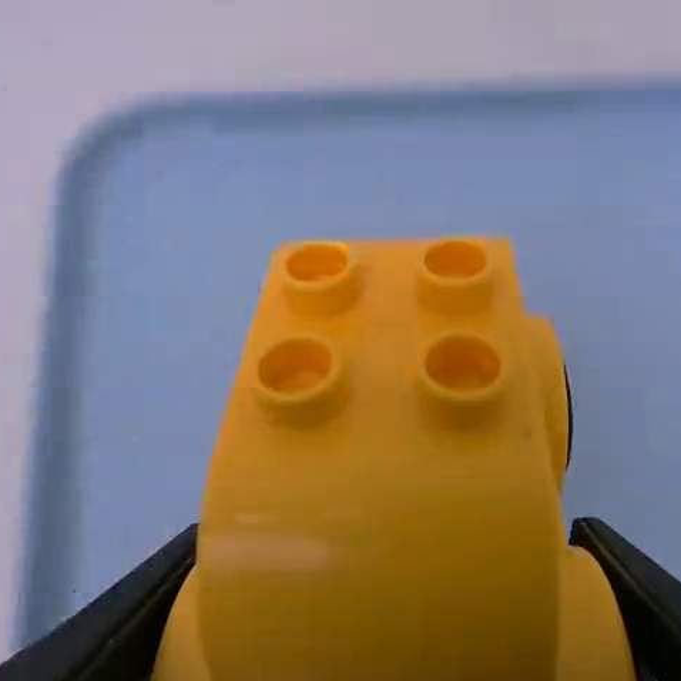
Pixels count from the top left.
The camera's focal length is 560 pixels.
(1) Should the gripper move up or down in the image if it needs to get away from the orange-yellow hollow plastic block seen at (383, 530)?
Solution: Down.
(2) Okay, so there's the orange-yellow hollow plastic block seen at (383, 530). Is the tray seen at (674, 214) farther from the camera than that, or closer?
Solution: Farther.
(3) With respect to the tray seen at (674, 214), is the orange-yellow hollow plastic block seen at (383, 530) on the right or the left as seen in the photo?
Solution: Left.
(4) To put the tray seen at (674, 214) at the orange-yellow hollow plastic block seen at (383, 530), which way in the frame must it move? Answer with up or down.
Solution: Down.
